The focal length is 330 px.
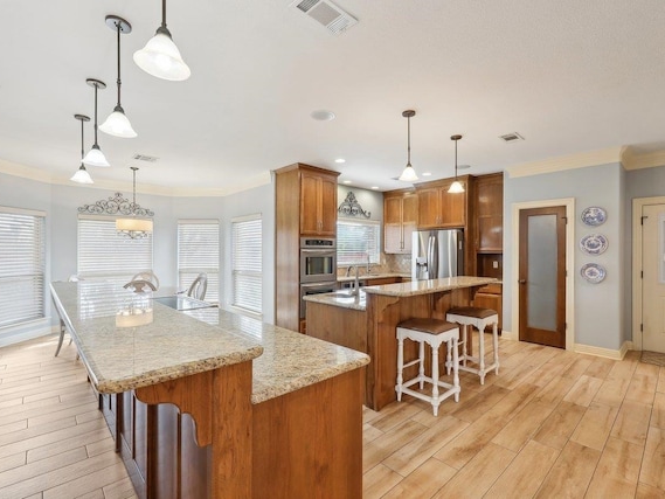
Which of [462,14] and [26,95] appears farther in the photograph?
[26,95]

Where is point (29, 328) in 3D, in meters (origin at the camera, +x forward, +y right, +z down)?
(5.23, -4.69, 1.23)

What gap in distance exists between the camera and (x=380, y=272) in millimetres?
6956

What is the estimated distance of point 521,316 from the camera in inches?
194

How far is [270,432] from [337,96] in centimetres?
251

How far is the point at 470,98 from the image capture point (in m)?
2.77

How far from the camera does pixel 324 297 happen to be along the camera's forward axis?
3.46 m

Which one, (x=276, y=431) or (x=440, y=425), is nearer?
(x=276, y=431)

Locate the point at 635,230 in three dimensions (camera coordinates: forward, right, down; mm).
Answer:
(4389, 4068, -250)

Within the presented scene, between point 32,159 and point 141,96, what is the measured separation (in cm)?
317

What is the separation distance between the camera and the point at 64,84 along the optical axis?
257 centimetres

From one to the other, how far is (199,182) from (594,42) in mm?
6000

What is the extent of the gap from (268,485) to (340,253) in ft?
17.7

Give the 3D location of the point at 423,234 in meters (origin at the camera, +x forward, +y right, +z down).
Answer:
(5.95, 1.65, -0.27)

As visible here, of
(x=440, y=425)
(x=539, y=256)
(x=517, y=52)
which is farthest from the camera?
(x=539, y=256)

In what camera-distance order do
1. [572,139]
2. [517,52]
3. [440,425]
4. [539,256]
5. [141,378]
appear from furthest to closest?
[539,256] → [572,139] → [440,425] → [517,52] → [141,378]

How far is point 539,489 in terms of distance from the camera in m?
1.92

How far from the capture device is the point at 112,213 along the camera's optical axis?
6.20 metres

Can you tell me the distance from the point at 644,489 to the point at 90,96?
4.72 meters

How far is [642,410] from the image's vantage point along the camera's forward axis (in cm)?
281

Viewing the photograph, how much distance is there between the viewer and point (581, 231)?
4.34 metres

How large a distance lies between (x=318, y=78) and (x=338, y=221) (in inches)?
156

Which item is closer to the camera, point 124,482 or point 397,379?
point 124,482
